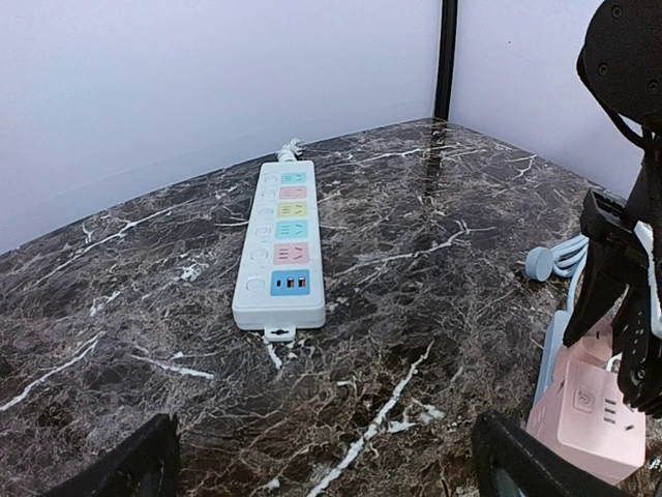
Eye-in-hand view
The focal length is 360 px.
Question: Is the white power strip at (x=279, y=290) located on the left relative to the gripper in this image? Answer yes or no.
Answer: yes

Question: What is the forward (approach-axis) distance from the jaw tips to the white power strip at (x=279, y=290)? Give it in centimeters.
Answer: 20.1 centimeters

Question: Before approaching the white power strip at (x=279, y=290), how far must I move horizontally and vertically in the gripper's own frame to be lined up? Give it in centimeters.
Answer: 4.0 centimeters to the left, then 6.8 centimeters down

